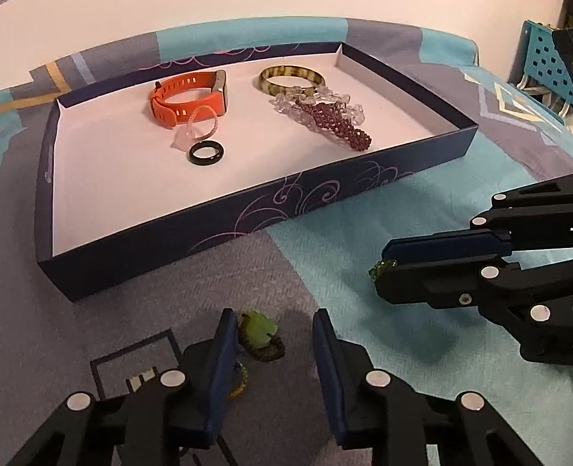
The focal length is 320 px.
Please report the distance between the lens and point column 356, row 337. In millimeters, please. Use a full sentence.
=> In this image, the depth of point column 356, row 337 is roughly 128mm.
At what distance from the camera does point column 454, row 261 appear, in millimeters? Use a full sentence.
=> The photo places point column 454, row 261 at a depth of 112mm.
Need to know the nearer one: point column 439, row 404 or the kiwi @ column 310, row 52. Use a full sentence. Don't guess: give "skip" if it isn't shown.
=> skip
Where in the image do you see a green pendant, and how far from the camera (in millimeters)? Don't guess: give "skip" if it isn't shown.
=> column 259, row 328, 120mm
